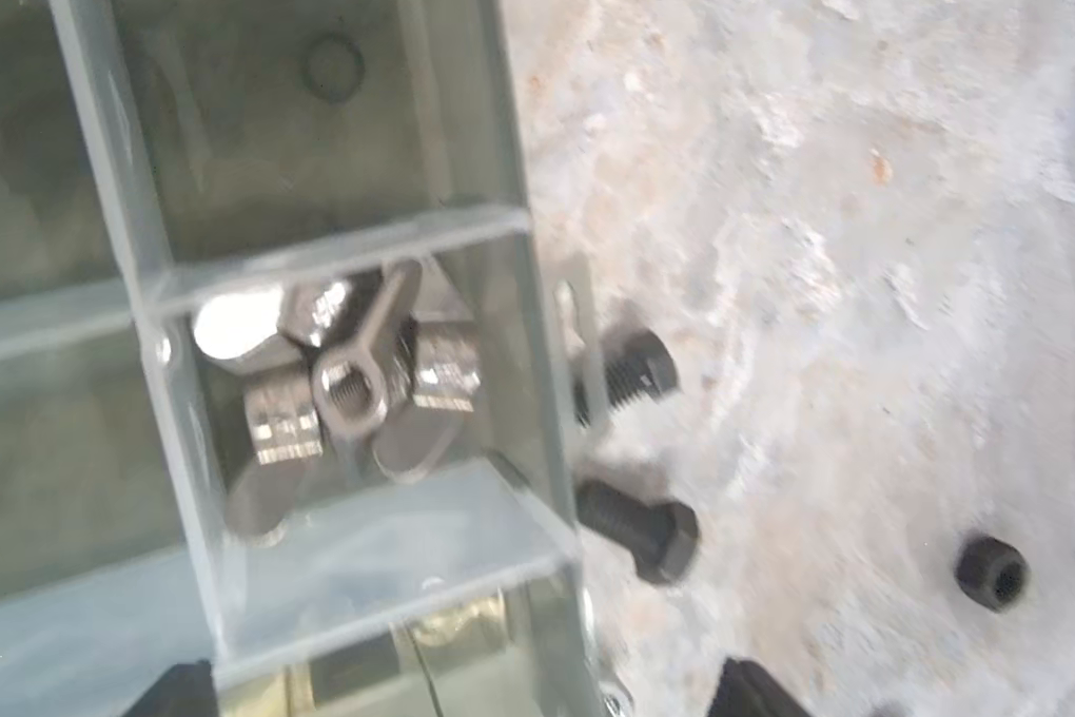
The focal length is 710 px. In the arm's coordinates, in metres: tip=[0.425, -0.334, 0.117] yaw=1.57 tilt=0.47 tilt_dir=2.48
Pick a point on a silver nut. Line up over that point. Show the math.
Silver nut: at (367, 367)
Going straight down, the gripper lands at: (349, 466)
Gap right in the image ≈ 0.003 m
Gap up in the image ≈ 0.027 m
Image right, in the arm's axes = (cos(yaw), sin(yaw)) = (cos(1.57), sin(1.57)) = (0.001, 1.000)
Image up, in the arm's axes = (-sin(yaw), cos(yaw)) = (-1.000, 0.001)
Move = gap right * image right + gap up * image up = 0.003 * (0.001, 1.000) + 0.027 * (-1.000, 0.001) = (-0.027, 0.003) m
New position = tip + move = (0.425, -0.334) + (-0.027, 0.003) = (0.398, -0.331) m
Length of the move = sqrt((-0.027)^2 + 0.003^2) = 0.027 m
Lined up before moving (within 0.02 m)? 0.027 >= 0.02, so no
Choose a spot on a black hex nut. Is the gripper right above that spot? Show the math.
Black hex nut: at (993, 574)
Going straight down, the gripper lands at: (349, 466)
Gap right in the image ≈ 0.230 m
Gap up in the image ≈ -0.061 m
Image right, in the arm's axes = (cos(yaw), sin(yaw)) = (cos(1.57), sin(1.57)) = (0.001, 1.000)
Image up, in the arm's axes = (-sin(yaw), cos(yaw)) = (-1.000, 0.001)
Move = gap right * image right + gap up * image up = 0.230 * (0.001, 1.000) + (-0.061) * (-1.000, 0.001) = (0.061, 0.230) m
New position = tip + move = (0.425, -0.334) + (0.061, 0.230) = (0.486, -0.104) m
Length of the move = sqrt(0.061^2 + 0.230^2) = 0.238 m
Lined up (within 0.02 m)? 0.238 >= 0.02, so no
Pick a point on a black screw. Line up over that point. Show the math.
Black screw: at (656, 529)
Going straight down, the gripper lands at: (349, 466)
Gap right in the image ≈ 0.087 m
Gap up in the image ≈ -0.025 m
Image right, in the arm's axes = (cos(yaw), sin(yaw)) = (cos(1.57), sin(1.57)) = (0.001, 1.000)
Image up, in the arm's axes = (-sin(yaw), cos(yaw)) = (-1.000, 0.001)
Move = gap right * image right + gap up * image up = 0.087 * (0.001, 1.000) + (-0.025) * (-1.000, 0.001) = (0.025, 0.087) m
New position = tip + move = (0.425, -0.334) + (0.025, 0.087) = (0.450, -0.247) m
Length of the move = sqrt(0.025^2 + 0.087^2) = 0.091 m
Lined up before moving (within 0.02 m)? 0.091 >= 0.02, so no
